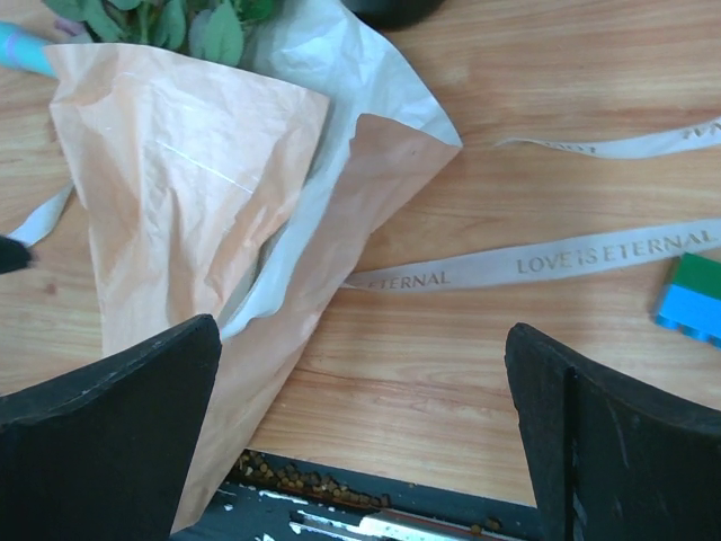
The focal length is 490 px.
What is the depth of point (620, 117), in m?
0.310
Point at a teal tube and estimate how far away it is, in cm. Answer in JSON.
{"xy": [3, 42], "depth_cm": 47.5}
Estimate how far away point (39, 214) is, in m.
0.486
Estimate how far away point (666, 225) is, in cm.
29.6
